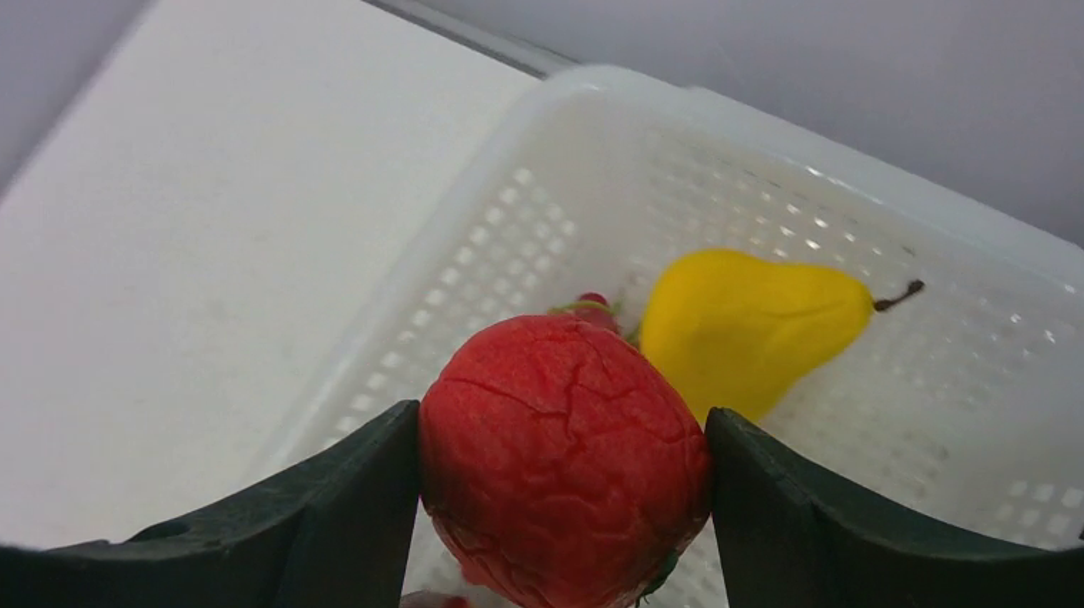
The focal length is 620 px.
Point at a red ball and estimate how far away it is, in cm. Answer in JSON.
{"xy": [561, 493], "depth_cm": 11.5}
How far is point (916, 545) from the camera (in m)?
0.07
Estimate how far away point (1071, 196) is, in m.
0.27
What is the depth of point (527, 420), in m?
0.12
